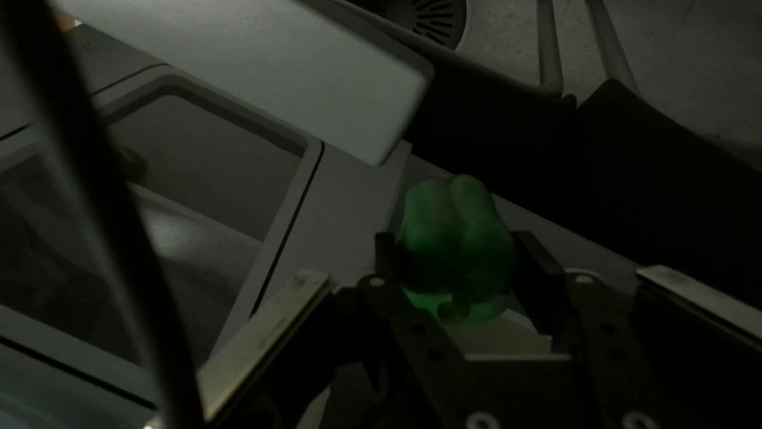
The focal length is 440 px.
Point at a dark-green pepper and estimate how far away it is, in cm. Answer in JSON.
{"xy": [458, 220], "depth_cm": 15.9}
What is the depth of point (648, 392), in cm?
7.5
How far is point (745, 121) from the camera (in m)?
0.78
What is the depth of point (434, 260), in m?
0.15
